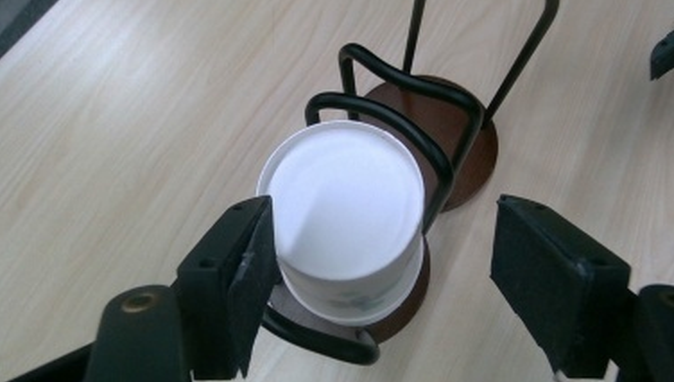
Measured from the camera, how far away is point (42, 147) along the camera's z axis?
30.8 cm

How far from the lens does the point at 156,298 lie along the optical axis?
0.068 metres

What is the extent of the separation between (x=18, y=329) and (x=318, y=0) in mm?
332

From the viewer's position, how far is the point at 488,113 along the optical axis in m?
0.261

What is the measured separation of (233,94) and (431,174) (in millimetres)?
167

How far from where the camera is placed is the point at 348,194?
0.127 meters

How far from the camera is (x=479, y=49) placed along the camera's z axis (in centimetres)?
31.2

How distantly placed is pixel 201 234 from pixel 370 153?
0.182 m

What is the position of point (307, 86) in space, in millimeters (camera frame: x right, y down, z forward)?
(-23, -82, 310)

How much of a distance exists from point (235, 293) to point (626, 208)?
0.936ft

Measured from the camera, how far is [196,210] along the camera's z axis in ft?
0.919

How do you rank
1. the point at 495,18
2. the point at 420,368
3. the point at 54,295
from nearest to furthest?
the point at 420,368 < the point at 54,295 < the point at 495,18

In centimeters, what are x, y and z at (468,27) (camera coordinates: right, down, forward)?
(10.9, -13.5, 32.0)

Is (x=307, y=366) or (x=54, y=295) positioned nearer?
(x=307, y=366)

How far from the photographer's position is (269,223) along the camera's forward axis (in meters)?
0.097

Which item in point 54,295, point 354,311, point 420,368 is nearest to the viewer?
point 354,311

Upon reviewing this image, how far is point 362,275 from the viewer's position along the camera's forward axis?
116 millimetres

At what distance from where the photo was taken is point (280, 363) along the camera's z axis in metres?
0.240

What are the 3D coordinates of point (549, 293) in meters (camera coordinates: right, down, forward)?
(0.043, 0.021, 0.077)

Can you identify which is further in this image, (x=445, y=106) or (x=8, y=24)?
(x=8, y=24)

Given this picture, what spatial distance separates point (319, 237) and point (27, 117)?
12.68 inches

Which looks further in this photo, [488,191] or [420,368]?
[488,191]

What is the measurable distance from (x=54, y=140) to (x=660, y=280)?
1.459ft
